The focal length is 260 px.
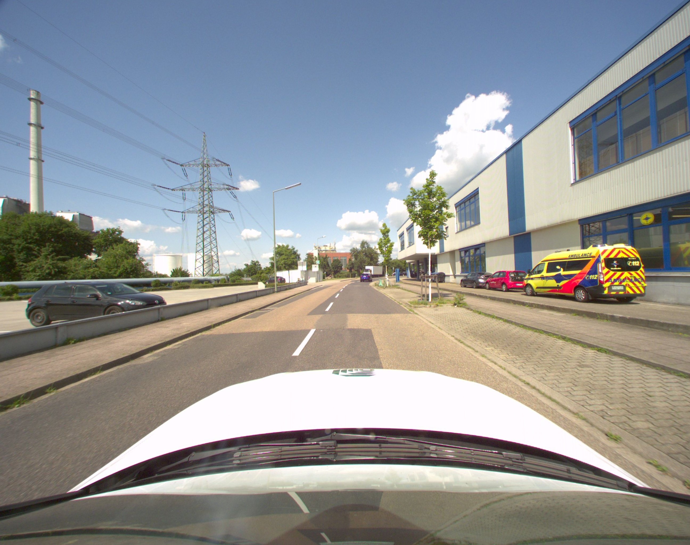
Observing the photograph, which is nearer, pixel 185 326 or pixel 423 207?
pixel 185 326

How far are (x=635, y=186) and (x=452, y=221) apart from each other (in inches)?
826

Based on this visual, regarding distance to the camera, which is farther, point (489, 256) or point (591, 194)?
point (489, 256)

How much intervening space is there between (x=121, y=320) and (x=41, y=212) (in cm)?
7929

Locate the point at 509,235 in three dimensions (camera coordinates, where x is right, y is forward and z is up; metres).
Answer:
(12.35, 20.04, 2.69)

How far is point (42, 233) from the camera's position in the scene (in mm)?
51270

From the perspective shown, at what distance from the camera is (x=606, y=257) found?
1050 cm

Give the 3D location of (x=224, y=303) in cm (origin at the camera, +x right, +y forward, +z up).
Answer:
(-632, 1302, -163)

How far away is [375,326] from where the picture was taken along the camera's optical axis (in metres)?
7.12

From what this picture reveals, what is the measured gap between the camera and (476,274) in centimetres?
2215

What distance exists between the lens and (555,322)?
6587mm

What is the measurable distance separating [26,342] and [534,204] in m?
23.0

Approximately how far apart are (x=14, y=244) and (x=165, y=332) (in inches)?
2963

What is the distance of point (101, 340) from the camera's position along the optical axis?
5742 millimetres

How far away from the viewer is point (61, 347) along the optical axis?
5236 mm

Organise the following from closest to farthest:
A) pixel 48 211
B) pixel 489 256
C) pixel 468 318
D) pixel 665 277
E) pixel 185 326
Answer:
pixel 185 326 < pixel 468 318 < pixel 665 277 < pixel 489 256 < pixel 48 211

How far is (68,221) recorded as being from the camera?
54994 millimetres

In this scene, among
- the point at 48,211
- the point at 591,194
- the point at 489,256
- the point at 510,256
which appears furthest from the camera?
the point at 48,211

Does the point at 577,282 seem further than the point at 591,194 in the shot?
No

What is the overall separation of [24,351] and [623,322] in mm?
12632

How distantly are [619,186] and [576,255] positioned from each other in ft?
11.7

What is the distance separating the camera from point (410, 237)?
43804 mm

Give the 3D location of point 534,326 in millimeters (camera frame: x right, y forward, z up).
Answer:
(4493, 6284, -1341)
